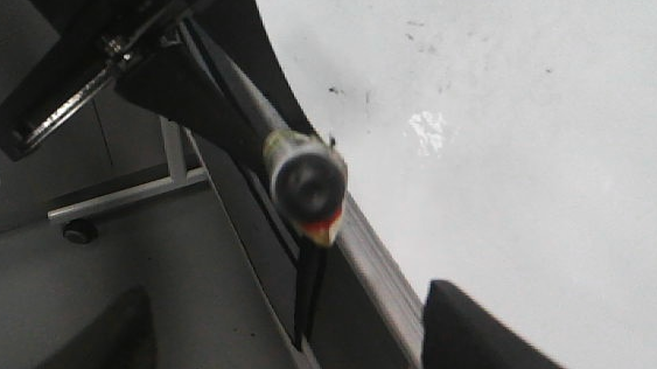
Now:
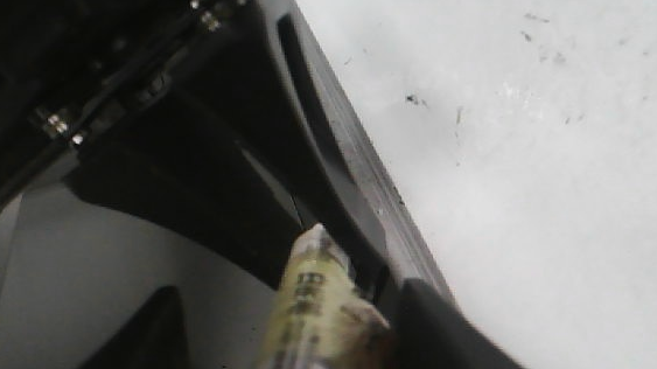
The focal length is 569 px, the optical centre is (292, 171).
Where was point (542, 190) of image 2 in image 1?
[426, 140]
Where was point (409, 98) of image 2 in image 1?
[330, 89]
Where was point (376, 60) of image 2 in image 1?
[304, 64]
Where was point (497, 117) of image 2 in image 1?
[394, 94]
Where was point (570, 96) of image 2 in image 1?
[440, 73]
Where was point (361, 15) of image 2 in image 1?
[291, 33]
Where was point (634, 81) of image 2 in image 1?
[479, 58]
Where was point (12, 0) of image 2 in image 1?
moved
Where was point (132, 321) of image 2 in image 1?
on the gripper
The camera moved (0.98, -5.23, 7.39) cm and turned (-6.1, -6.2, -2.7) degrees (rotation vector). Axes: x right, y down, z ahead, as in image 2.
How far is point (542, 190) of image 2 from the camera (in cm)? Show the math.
Match in image 1: (426, 140)
Lens distortion: small
With the camera's turn undone = (426, 140) rotated by (6.1, 6.2, 2.7) degrees = (498, 85)
Parallax in y = 85 - 190 = -105 px
Pixels from centre = 85 - 171 = -86 px
Depth = (focal length × move down - pixels from centre × move ahead) / parallax = (569 × (-5.23) - (-86) × 7.39) / (-105) = (-2975.87 - (-635.54)) / (-105) = -2340.33 / (-105) = 22.3 cm
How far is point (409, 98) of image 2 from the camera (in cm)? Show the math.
Match in image 1: (330, 89)
Lens distortion: small
With the camera's turn undone = (330, 89) rotated by (6.1, 6.2, 2.7) degrees = (400, 28)
Parallax in y = 28 - 98 = -70 px
Pixels from centre = 28 - 171 = -143 px
Depth = (focal length × move down - pixels from centre × move ahead) / parallax = (569 × (-5.23) - (-143) × 7.39) / (-70) = (-2975.87 - (-1056.77)) / (-70) = -1919.1 / (-70) = 27.4 cm
